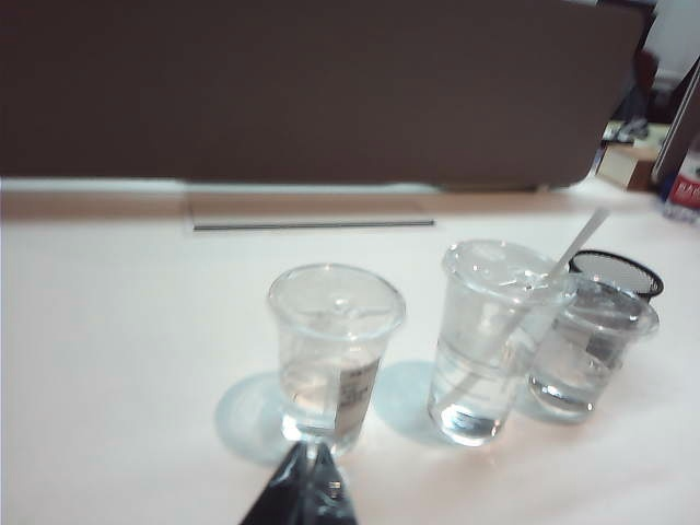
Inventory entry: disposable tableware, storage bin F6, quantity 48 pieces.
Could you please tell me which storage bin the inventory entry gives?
The entry gives storage bin F6.
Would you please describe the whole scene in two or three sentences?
Three clear plastic cups stand on a white table, and a straw-like stick leans in the middle one. A large dark panel fills the top of the view, with a black mesh container behind the cups and a bottle with a red label at the right edge. The tip of a dark gripper shows at the bottom.
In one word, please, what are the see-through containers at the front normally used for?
Drinking
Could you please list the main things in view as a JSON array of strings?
["clear plastic cups", "straw", "white table", "large dark panel", "black mesh container", "bottle with a red label"]
Between the labelled cup at (334, 350) and the point at (492, 342), how far is it in mm? No need to be exact. Don't use digits.
One hundred nineteen millimetres
The labelled cup at (334, 350) — depth in mm? No need to be exact. Don't use digits.
Three hundred seventeen millimetres
